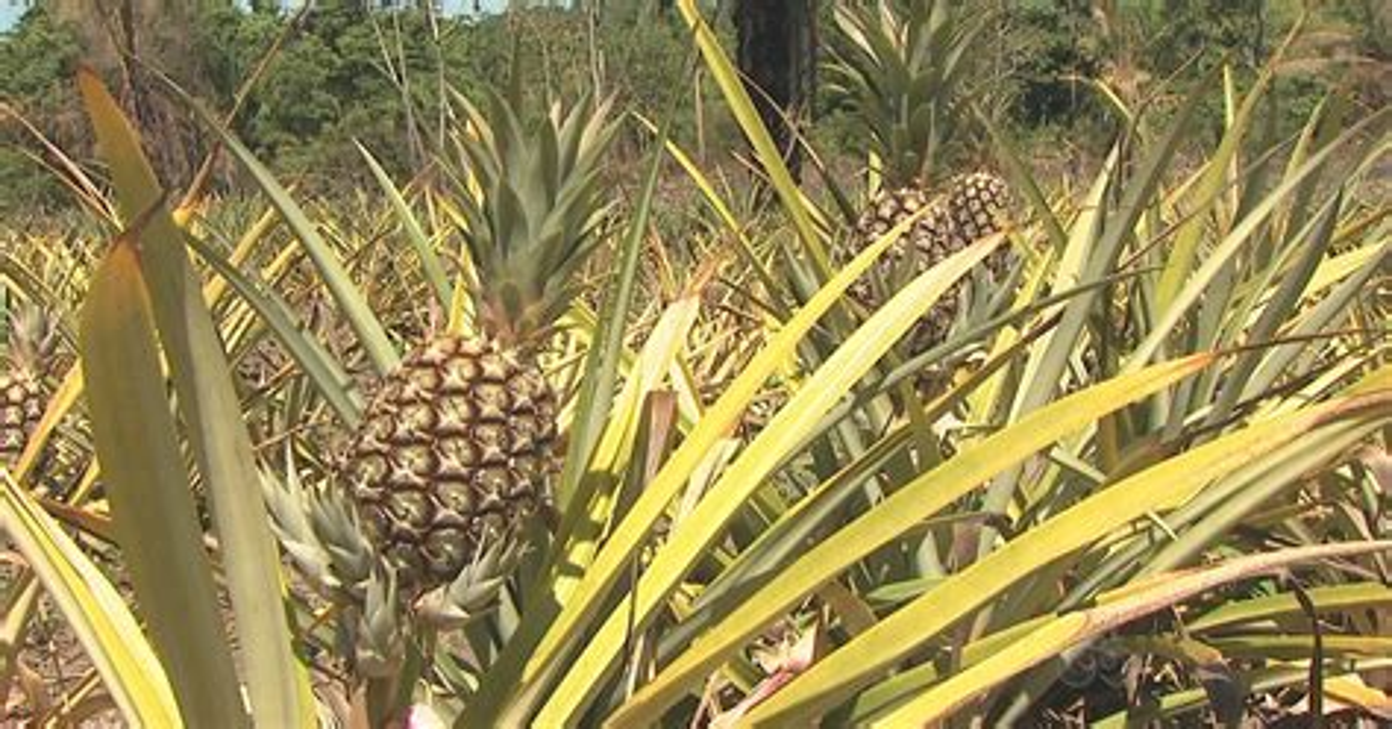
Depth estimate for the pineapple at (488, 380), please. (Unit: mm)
Depth: 1399 millimeters.
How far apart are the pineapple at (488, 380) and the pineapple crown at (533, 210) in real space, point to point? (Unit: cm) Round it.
I get 18 centimeters.
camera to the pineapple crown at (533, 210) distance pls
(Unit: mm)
Somewhere near 1542 millimeters.
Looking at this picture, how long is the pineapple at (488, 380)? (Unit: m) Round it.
Roughly 0.31 meters at its longest.
